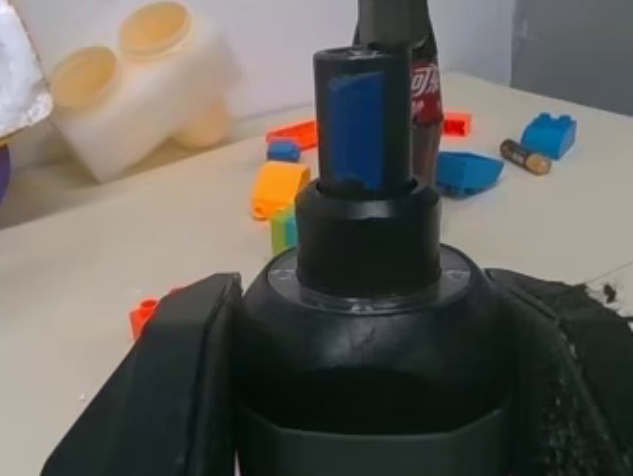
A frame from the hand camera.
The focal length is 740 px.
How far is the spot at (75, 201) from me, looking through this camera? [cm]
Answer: around 53.5 cm
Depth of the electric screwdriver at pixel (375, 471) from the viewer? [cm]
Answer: around 7.9 cm
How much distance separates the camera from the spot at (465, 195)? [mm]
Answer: around 486 mm
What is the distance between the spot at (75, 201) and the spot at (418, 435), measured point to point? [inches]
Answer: around 19.5 in
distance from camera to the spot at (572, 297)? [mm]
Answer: around 83 mm
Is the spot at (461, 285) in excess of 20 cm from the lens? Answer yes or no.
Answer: no
